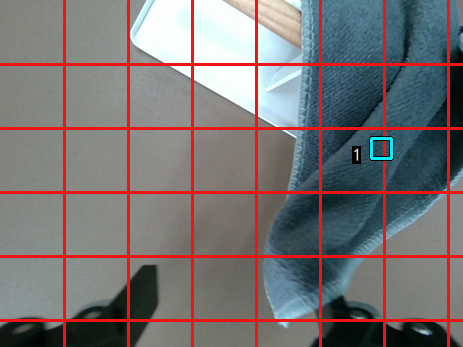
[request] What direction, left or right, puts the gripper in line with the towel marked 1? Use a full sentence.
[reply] Horizontally, the towel marked 1 is offset from the gripper to the right.
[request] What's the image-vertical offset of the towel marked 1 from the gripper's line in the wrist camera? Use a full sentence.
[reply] Seen from the wrist camera, the towel marked 1 sits off the gripper axis vertically, at 2.7 inches up.
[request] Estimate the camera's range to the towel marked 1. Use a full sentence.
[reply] The distance between the lens and the towel marked 1 is 5.1 inches.
